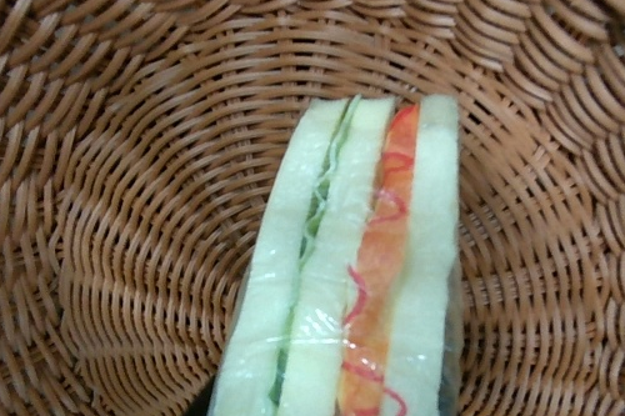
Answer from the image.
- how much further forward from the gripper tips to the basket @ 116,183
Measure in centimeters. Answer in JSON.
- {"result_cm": 3.2}
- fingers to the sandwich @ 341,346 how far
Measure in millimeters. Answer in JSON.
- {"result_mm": 65}
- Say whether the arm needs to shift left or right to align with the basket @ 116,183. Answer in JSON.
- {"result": "left"}
